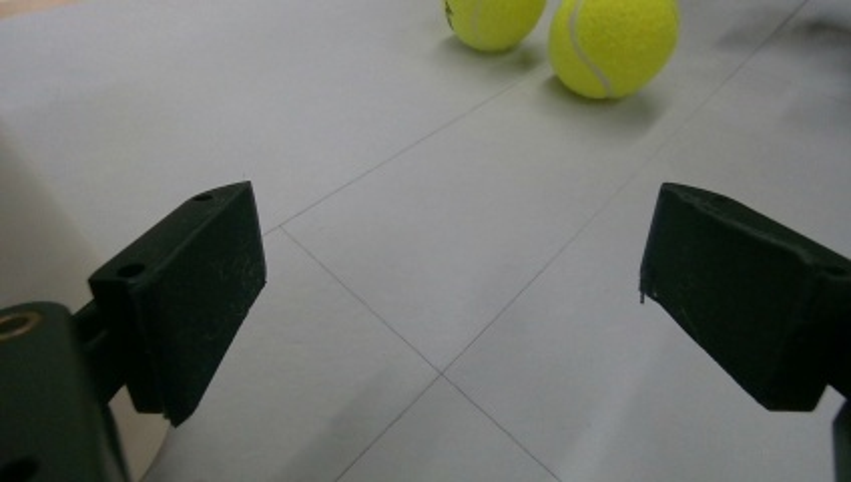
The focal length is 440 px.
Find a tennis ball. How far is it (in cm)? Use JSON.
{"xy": [613, 35], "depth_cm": 21.5}
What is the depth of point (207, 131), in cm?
22.0
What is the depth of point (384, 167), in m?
0.208
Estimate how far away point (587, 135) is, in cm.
23.3
